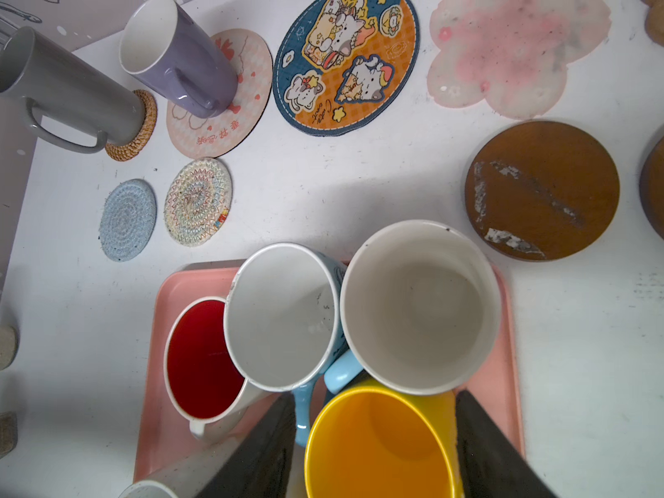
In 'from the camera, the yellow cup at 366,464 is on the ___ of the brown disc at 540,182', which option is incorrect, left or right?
right
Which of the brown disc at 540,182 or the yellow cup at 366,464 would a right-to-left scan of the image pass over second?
the yellow cup
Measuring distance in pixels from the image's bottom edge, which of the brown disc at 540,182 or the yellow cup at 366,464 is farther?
the brown disc
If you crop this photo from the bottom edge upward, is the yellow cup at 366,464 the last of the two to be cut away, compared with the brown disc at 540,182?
no
